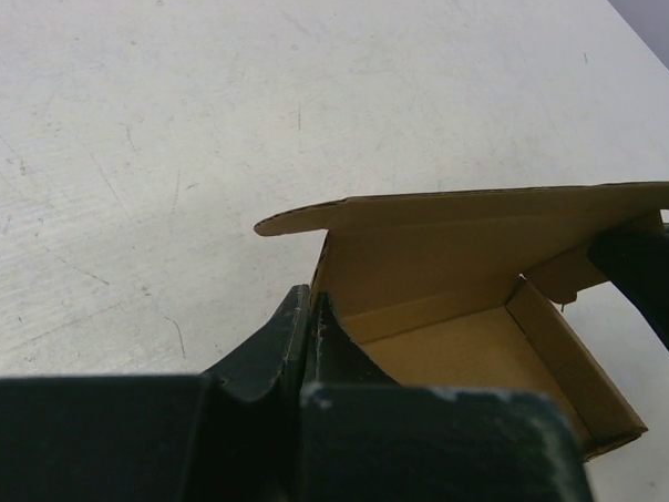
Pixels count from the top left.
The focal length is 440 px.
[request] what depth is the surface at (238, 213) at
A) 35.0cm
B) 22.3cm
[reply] B
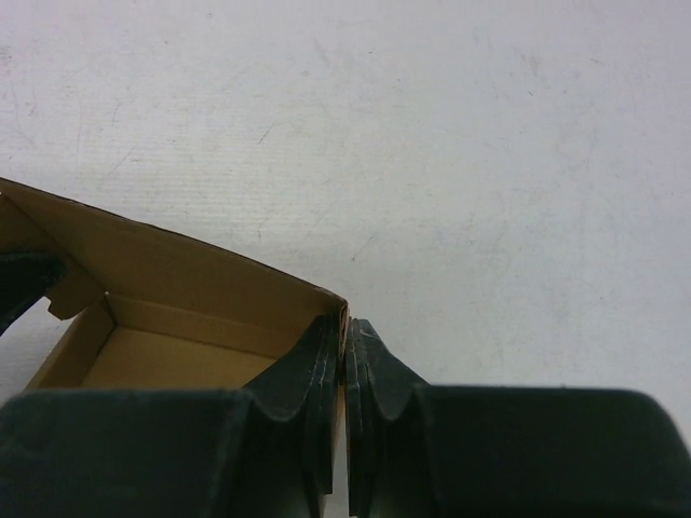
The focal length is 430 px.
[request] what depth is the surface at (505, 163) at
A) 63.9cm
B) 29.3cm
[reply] B
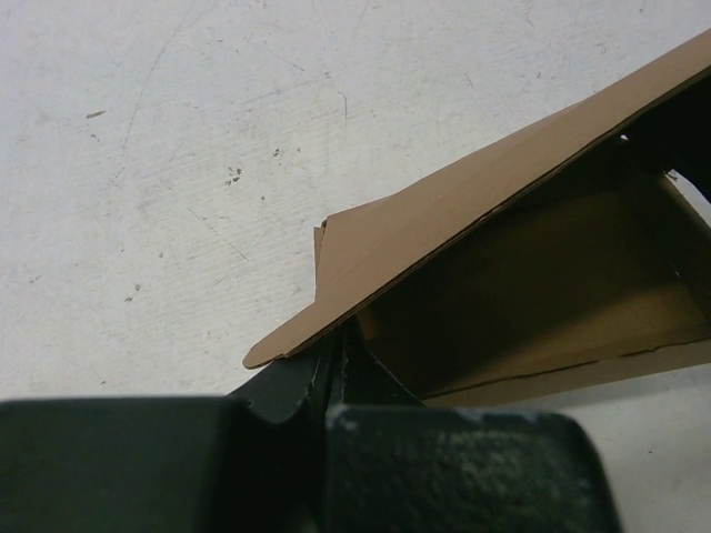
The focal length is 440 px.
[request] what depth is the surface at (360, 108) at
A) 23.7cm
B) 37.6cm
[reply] A
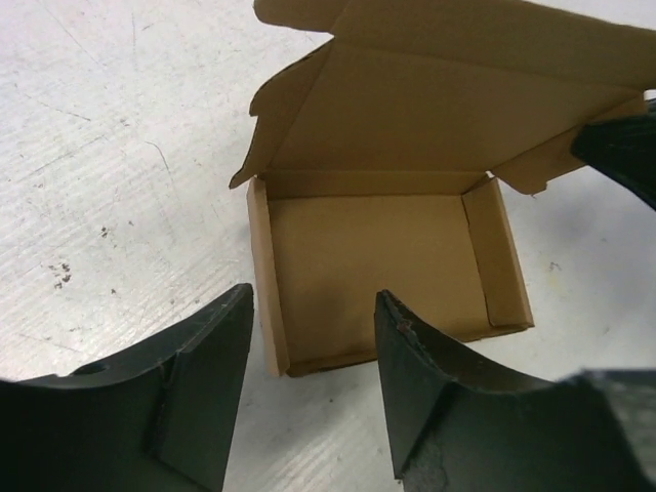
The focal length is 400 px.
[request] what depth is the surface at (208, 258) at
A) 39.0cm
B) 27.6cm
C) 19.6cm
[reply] C
